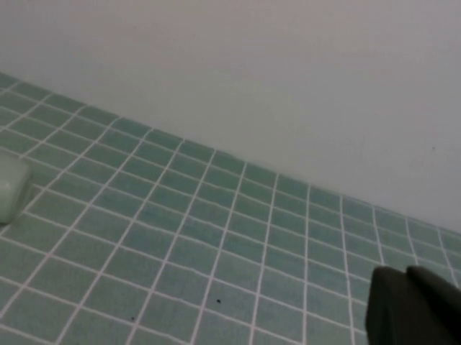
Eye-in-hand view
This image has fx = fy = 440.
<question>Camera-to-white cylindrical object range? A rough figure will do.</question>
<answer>41 cm.</answer>
